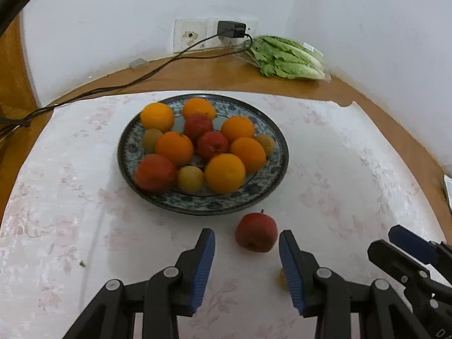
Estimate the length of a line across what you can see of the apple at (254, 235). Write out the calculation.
Actual span ~ 3.0 cm
Edge pixels: (247, 249), (267, 214)
Span in pixels = sqrt((267 - 247)**2 + (249 - 214)**2) = 40 px
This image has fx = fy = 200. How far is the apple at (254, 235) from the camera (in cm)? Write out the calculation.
Depth = focal length * actual span / span in pixels = 200 * 3.0 / 40 = 15.0 cm
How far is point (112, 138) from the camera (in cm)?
19.2
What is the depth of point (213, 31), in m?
0.393
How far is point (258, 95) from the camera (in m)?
0.306
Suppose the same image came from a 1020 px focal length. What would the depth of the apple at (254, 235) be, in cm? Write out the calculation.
Depth = focal length * actual span / span in pixels = 1020 * 3.0 / 40 = 76.5 cm
